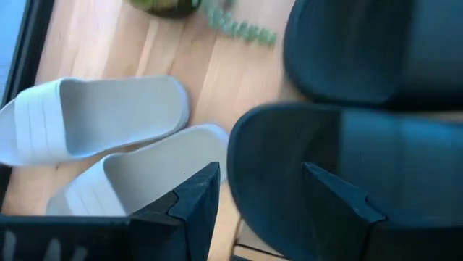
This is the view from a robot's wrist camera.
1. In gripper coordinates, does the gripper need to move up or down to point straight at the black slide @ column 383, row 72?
Up
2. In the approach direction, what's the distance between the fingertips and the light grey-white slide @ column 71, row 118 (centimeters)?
17.2 cm
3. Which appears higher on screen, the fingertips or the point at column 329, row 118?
The point at column 329, row 118
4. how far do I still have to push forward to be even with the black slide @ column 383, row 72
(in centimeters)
13.2 cm
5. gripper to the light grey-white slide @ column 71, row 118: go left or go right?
Left
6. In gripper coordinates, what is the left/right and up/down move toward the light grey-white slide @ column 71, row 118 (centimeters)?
20.7 cm to the left, 2.4 cm down
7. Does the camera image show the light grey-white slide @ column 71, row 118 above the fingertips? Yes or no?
Yes
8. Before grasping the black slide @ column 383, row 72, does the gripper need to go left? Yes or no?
No
